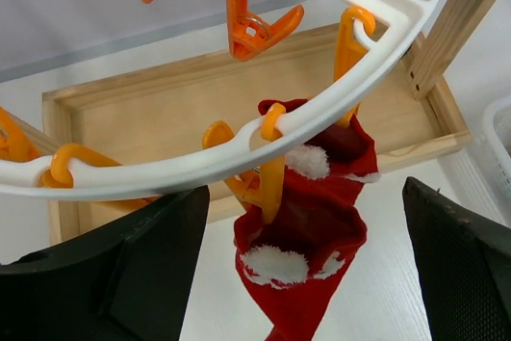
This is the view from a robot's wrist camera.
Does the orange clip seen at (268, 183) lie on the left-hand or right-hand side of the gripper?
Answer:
left
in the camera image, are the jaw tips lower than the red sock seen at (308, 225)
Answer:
no
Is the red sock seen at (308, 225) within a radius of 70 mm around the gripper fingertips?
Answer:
yes
